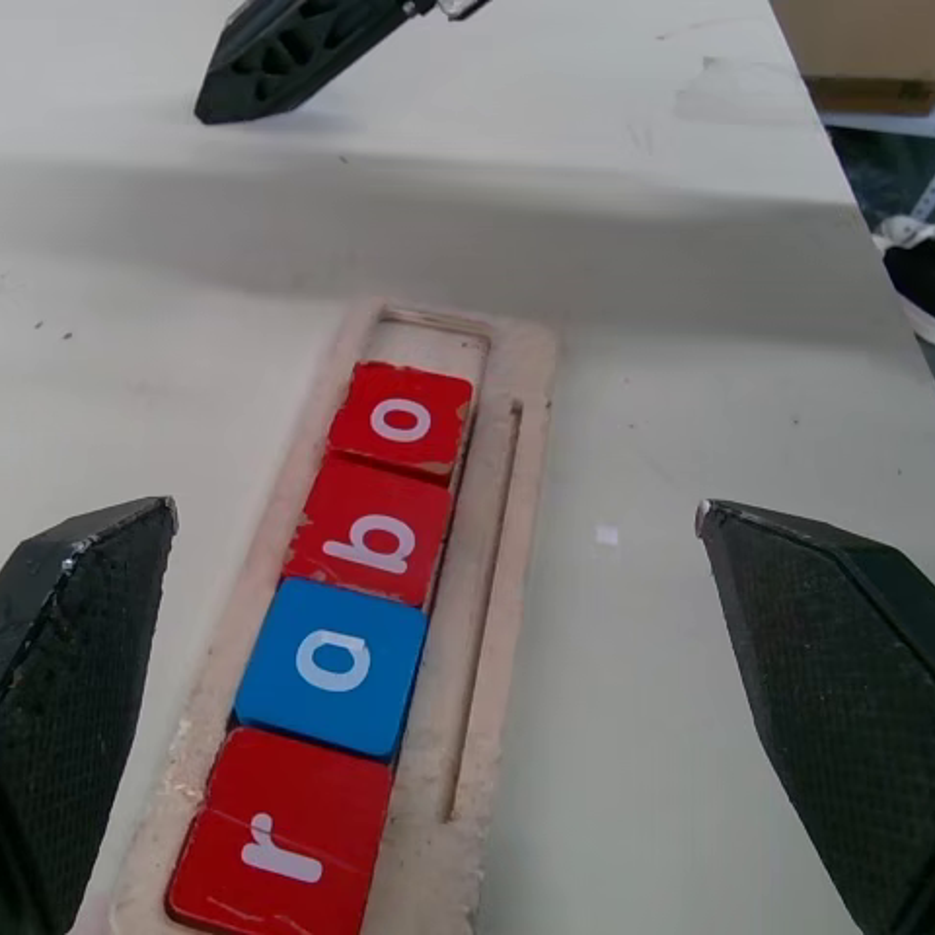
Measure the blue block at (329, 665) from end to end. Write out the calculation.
Physical size ≈ 3.2 cm
Edges: (256, 646), (412, 687)
Apparent size = √((412 - 256)² + (687 - 646)²) = 161 px
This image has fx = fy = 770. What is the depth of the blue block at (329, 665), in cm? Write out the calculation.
Depth = focal length · physical size / apparent size = 770 · 3.2 / 161 = 15.3 cm
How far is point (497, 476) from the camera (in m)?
0.188
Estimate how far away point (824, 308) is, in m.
0.233
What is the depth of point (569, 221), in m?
0.261
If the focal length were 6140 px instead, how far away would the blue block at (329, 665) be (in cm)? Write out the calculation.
Depth = focal length · physical size / apparent size = 6140 · 3.2 / 161 = 122.0 cm
